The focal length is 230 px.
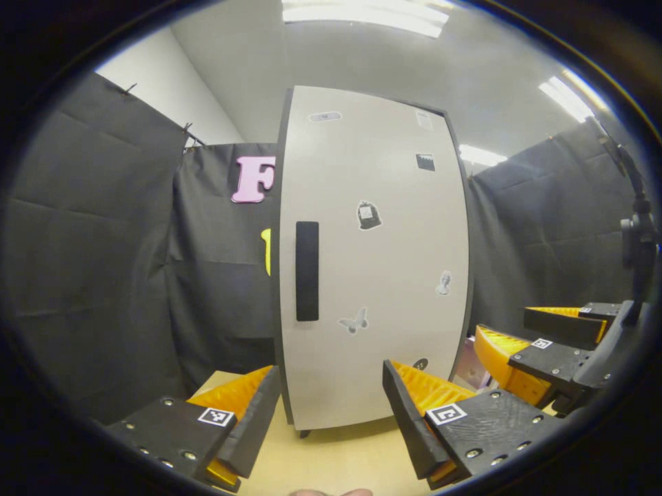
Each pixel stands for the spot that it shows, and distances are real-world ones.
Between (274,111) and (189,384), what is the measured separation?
3291mm

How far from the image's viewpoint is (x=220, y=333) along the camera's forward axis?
2.939ft

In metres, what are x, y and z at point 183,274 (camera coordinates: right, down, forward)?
(-0.723, 0.146, 0.903)

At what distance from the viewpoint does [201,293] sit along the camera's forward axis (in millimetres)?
908

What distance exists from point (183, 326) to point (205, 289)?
10.44 inches

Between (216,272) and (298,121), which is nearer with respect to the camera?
(298,121)

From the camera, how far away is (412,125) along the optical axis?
404 millimetres

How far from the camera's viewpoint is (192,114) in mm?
1511

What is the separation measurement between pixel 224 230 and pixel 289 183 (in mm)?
804

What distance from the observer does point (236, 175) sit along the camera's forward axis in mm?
1130

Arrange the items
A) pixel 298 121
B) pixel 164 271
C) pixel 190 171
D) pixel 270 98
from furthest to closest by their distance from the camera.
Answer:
pixel 270 98 → pixel 190 171 → pixel 164 271 → pixel 298 121

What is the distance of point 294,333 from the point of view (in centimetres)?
35.6

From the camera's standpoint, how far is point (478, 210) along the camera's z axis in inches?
43.04

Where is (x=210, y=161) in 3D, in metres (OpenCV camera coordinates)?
(-0.714, -0.594, 1.091)

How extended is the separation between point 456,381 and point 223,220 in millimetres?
1335

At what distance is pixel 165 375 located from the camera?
0.650 meters

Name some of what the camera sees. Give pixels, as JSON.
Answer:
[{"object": "wooden table", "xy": [332, 461]}]

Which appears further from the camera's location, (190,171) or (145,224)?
(190,171)
